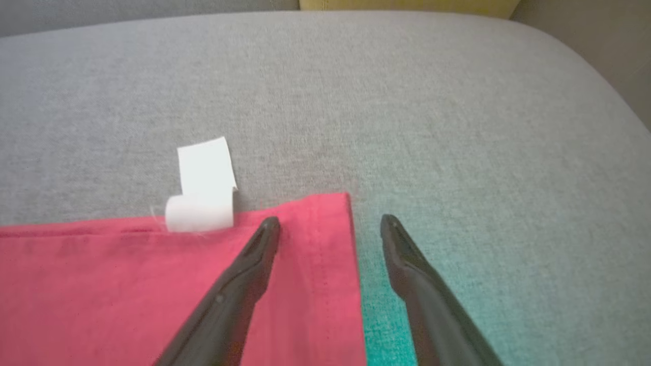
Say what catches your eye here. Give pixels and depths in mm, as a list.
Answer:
- tag (200, 199): 104 mm

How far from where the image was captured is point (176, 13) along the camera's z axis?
317mm

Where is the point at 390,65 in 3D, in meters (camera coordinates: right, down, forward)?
(0.046, -0.100, 0.180)

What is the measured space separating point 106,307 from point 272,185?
0.082m

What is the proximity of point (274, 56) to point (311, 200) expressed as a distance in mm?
124

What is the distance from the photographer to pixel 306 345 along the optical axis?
0.091 metres

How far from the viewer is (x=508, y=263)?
0.393 feet

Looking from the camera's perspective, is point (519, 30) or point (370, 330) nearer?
point (370, 330)

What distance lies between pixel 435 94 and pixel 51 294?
22.5 centimetres

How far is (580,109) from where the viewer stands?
181mm

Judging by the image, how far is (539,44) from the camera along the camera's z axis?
22.3 centimetres

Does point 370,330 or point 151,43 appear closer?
point 370,330

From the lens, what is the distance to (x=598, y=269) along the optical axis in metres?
0.123

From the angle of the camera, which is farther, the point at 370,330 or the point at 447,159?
the point at 447,159

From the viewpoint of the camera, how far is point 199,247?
4.14 inches

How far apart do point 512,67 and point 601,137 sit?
3.23 inches

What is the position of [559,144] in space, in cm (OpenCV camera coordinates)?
(15.4, -3.9, 16.0)

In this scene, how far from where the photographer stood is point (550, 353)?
10.4 centimetres
